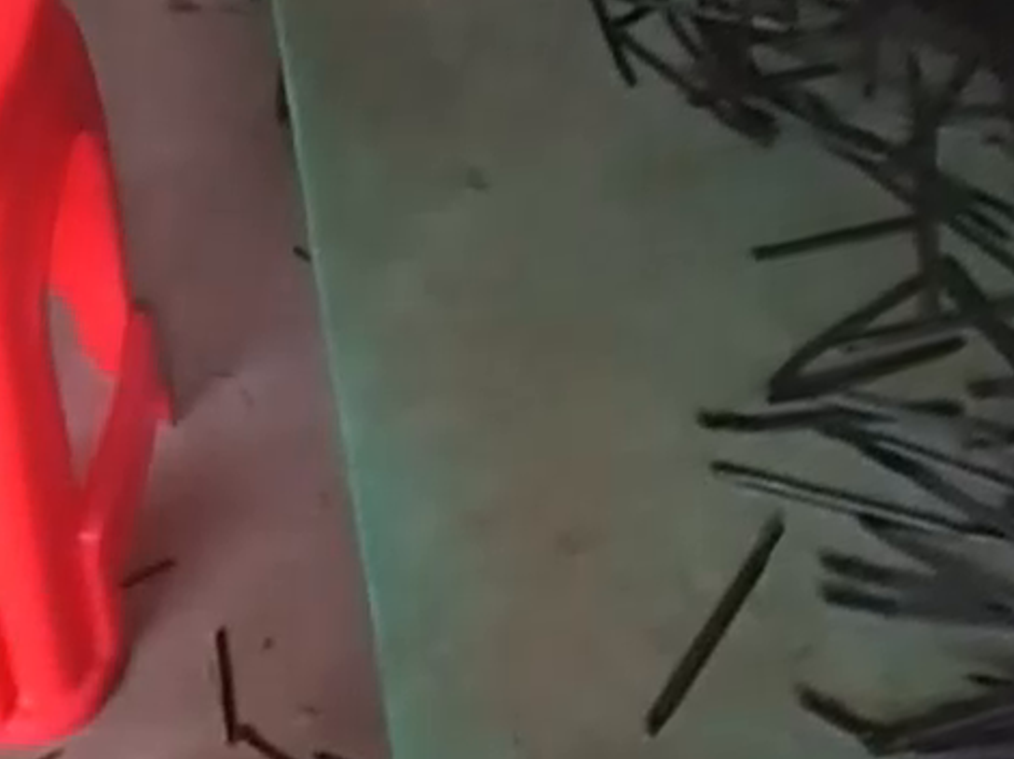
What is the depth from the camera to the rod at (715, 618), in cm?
54.9
